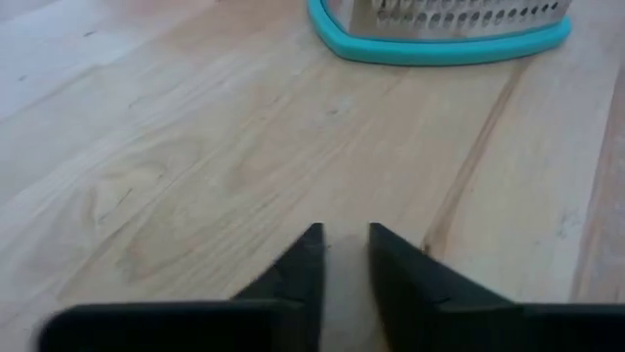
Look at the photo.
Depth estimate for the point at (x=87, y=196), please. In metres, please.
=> 0.118
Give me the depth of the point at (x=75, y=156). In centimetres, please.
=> 12.9
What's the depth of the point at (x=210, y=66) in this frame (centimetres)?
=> 16.1
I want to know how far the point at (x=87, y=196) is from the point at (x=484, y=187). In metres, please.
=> 0.149
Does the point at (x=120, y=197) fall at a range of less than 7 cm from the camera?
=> No.
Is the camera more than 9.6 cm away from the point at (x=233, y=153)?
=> Yes.
